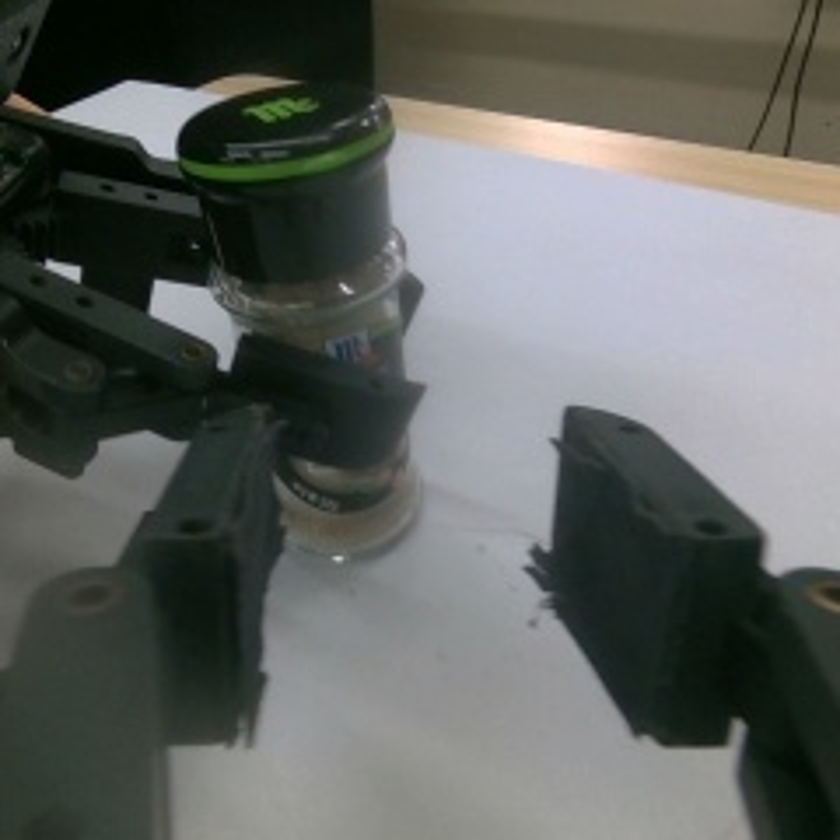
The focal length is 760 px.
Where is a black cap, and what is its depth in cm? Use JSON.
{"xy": [281, 148], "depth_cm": 12.9}
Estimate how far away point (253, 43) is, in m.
1.04
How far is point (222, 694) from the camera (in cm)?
7.8
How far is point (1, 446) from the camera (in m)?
0.25
